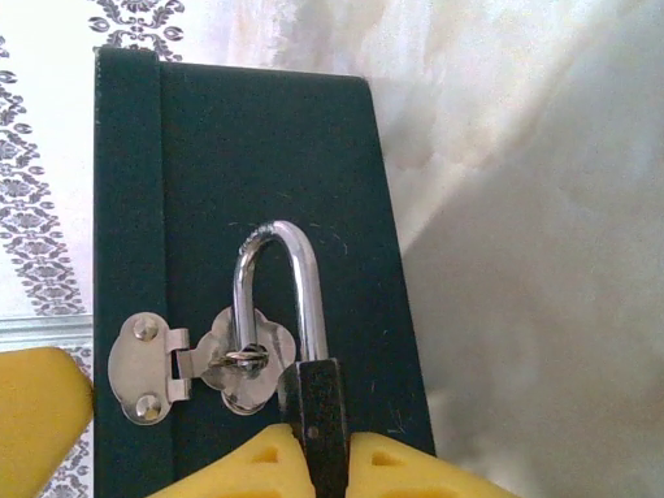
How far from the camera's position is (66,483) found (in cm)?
69.7

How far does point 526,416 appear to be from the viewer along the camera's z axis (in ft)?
0.296

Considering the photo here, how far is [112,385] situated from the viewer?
10.2cm

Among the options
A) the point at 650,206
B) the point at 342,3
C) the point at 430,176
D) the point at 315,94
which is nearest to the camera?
the point at 650,206

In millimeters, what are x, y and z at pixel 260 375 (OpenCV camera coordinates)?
(-16, 28, 114)

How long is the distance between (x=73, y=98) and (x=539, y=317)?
1.528ft

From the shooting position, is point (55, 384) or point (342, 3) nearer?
point (55, 384)

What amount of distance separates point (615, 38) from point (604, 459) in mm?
60

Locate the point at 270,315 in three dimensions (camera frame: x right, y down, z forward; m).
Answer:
(-0.015, 0.016, 0.123)

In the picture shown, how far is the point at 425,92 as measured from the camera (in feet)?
0.401

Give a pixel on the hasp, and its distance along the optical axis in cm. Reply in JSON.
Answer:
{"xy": [204, 360], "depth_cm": 11.1}

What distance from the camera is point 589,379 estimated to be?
77 millimetres

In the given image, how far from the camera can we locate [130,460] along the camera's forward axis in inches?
3.90

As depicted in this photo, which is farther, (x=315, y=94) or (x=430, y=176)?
(x=315, y=94)

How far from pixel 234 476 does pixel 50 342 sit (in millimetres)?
838

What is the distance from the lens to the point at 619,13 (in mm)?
72

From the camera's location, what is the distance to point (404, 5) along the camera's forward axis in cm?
13.1

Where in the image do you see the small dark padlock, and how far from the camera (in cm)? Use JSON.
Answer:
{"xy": [324, 399], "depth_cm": 8.2}

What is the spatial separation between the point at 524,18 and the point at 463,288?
0.052 meters
